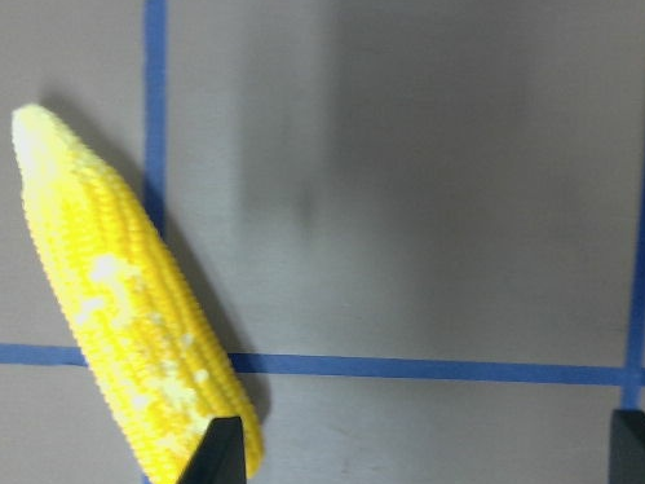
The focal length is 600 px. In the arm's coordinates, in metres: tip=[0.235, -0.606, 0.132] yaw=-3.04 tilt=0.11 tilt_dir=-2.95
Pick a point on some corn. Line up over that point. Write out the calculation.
Corn: pixel (127, 326)
Spot straight below the gripper: (373, 299)
Gap right in the picture ≈ -0.105 m
Gap up in the picture ≈ 0.004 m
Picture right, in the arm's axes = (cos(yaw), sin(yaw)) = (cos(-3.04), sin(-3.04)) = (-0.995, -0.101)
Picture up, in the arm's axes = (-sin(yaw), cos(yaw)) = (0.101, -0.995)
Move = gap right · picture right + gap up · picture up = -0.105 · (-0.995, -0.101) + 0.004 · (0.101, -0.995) = (0.105, 0.007) m
New position = tip + move = (0.235, -0.606) + (0.105, 0.007) = (0.340, -0.599) m
Length of the move = √(0.105² + 0.007²) = 0.105 m
Lined up before moving (within 0.02 m)? 0.105 ≥ 0.02, so no
